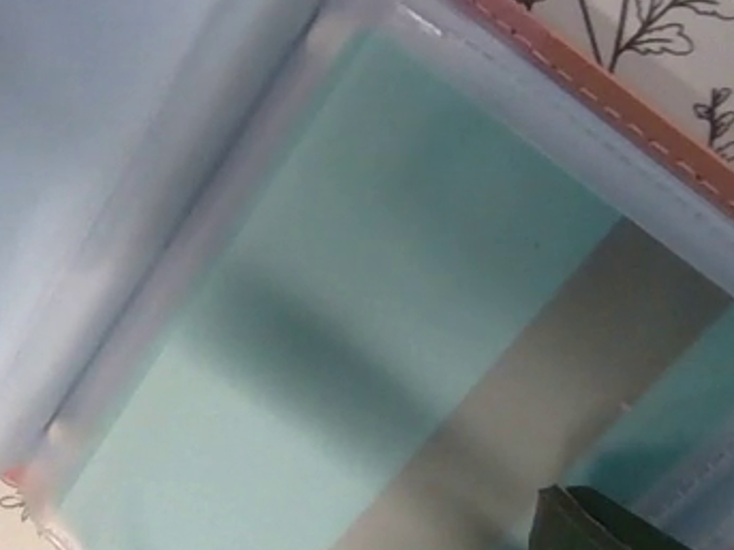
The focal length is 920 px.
From the viewpoint of this photo, the spot at <720, 506> is 0.10 m away.
Looking at the spot at <551, 187> and the spot at <206, 396>, the camera sits closer to the spot at <551, 187>.
From where the picture was taken, the spot at <339, 388> is about 0.11 m away.
The spot at <206, 396> and the spot at <503, 319> are 0.04 m apart.
The spot at <450, 542> has a depth from the camera of 0.11 m.
The real-world distance between the spot at <551, 187> and the spot at <720, 506> is approximately 0.03 m.
The distance between the lens and the spot at <503, 319> is 0.10 m.
